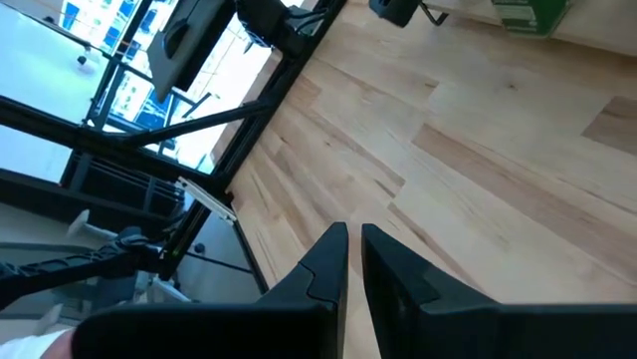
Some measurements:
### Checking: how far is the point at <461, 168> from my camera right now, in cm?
about 36.8 cm

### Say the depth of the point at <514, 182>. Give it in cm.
about 32.3 cm

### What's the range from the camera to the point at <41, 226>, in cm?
about 227.5 cm

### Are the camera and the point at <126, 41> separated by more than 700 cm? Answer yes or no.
no

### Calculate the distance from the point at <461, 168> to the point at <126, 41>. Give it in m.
about 3.262 m

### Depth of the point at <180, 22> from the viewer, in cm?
about 94.4 cm

